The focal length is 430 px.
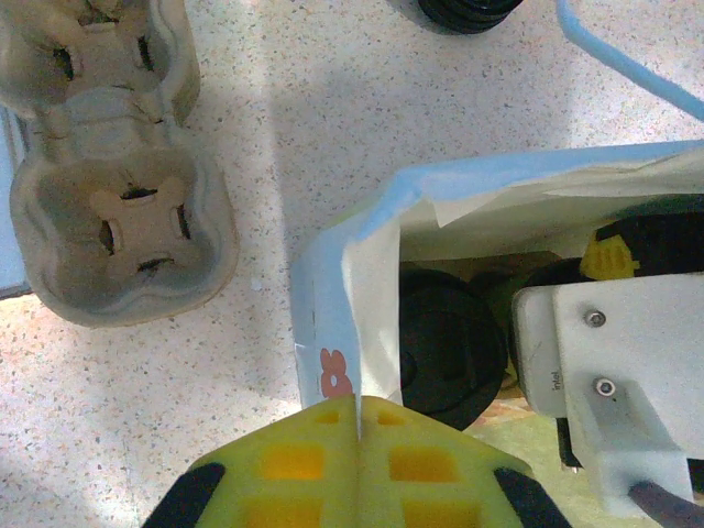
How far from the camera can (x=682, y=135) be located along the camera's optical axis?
39.6 cm

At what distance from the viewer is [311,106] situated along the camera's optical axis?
0.327 m

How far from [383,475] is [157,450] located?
0.967ft

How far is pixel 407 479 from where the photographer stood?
69 mm

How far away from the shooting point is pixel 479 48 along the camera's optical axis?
35.7cm

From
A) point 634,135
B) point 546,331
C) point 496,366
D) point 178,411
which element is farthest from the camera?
point 634,135

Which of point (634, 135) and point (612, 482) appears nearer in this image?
point (612, 482)

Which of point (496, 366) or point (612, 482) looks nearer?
point (612, 482)

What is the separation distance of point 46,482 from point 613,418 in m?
0.341

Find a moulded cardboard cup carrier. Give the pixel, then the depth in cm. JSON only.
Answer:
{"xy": [122, 231], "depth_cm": 26.3}

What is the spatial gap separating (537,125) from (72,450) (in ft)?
1.426

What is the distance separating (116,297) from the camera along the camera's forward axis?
23.1cm

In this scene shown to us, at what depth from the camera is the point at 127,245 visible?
263 mm

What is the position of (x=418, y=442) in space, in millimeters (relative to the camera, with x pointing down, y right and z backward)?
(30, 11, -70)

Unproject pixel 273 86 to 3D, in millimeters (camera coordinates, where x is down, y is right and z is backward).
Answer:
(-133, -59, -321)

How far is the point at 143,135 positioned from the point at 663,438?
25.4 cm

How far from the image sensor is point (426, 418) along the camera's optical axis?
0.257 feet

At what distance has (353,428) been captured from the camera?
0.244ft
